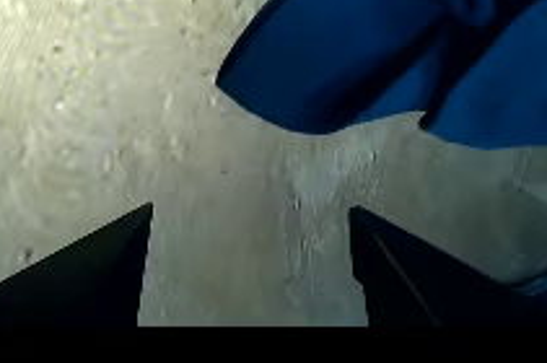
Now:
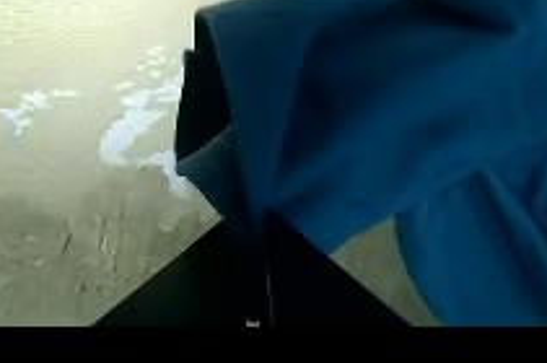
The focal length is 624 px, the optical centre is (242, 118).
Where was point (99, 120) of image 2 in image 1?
out of view
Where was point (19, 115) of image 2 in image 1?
out of view
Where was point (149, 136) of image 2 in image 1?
out of view
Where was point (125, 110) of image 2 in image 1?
out of view
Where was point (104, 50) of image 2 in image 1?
out of view
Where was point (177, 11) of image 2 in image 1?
out of view
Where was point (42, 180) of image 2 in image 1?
out of view
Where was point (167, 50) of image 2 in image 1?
out of view
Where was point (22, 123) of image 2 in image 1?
out of view
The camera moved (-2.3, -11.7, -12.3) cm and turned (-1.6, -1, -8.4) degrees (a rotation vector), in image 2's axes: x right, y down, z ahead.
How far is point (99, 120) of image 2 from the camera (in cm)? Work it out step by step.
Match in image 1: out of view, so can't triangulate
Depth by eye ≈ 22.9 cm
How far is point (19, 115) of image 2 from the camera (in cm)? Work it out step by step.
Match in image 1: out of view, so can't triangulate
Depth by eye ≈ 21.3 cm
